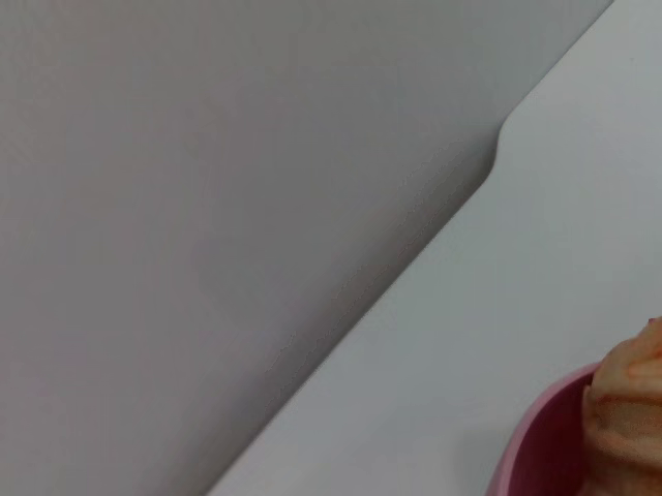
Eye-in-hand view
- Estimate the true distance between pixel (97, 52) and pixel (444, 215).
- approx. 27.9 centimetres
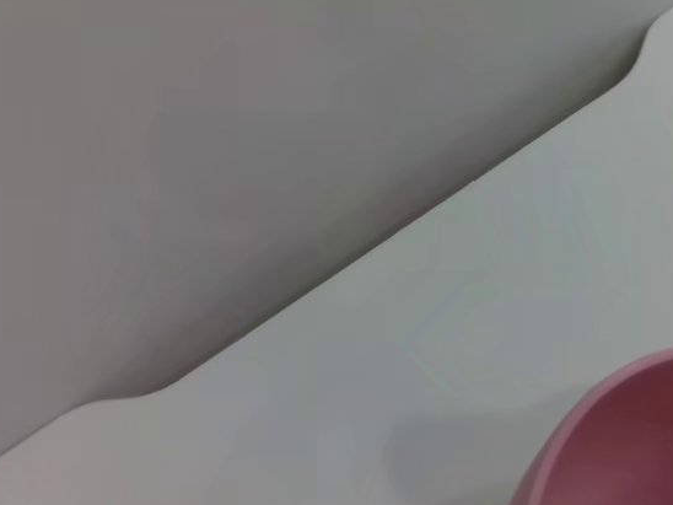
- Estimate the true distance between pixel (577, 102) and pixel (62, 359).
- approx. 33.6 centimetres
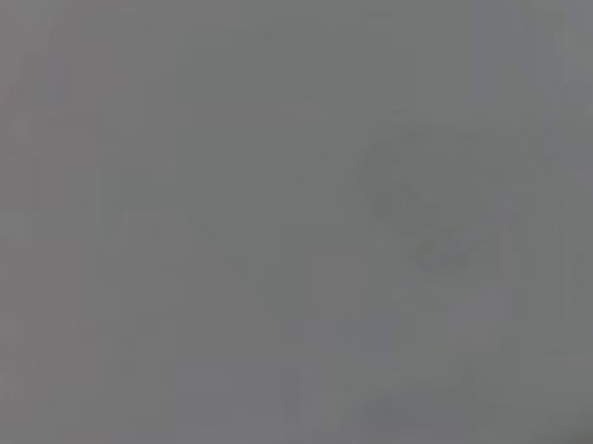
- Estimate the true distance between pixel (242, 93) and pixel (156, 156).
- approx. 3.0 centimetres
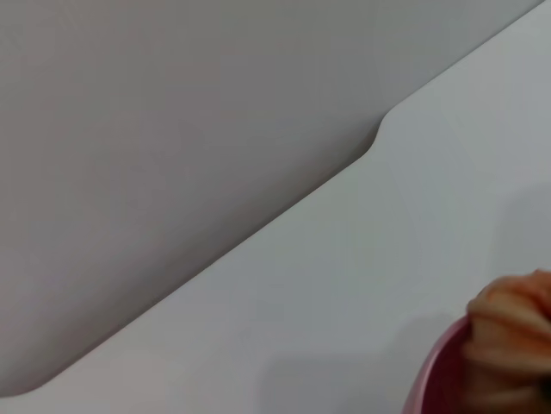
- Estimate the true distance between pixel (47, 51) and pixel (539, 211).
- approx. 33.7 centimetres
